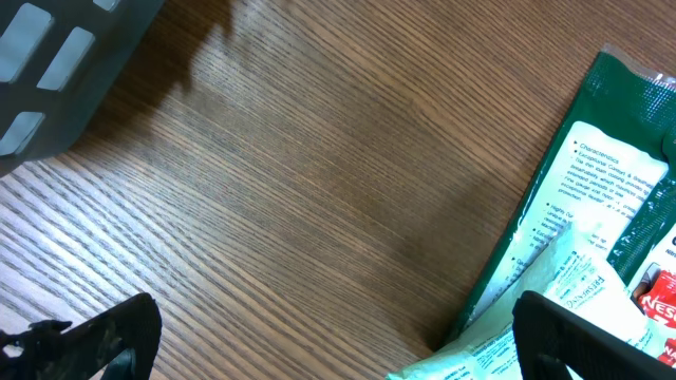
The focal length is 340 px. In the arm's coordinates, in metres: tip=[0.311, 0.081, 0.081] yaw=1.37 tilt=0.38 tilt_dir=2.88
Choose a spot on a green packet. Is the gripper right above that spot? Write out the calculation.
Green packet: at (604, 178)
Where the gripper would land: (333, 239)
Gap right in the image ≈ 0.140 m
Gap up in the image ≈ 0.035 m
Image right, in the arm's axes = (cos(yaw), sin(yaw)) = (cos(1.37), sin(1.37)) = (0.199, 0.980)
Image up, in the arm's axes = (-sin(yaw), cos(yaw)) = (-0.980, 0.199)
Move = gap right × image right + gap up × image up = 0.140 × (0.199, 0.980) + 0.035 × (-0.980, 0.199) = (-0.006, 0.144) m
Goal = tip + move = (0.311, 0.081) + (-0.006, 0.144) = (0.305, 0.225) m
Length of the move = √((-0.006)² + 0.144²) = 0.144 m
Lined up (within 0.02 m)? 0.144 ≥ 0.02, so no
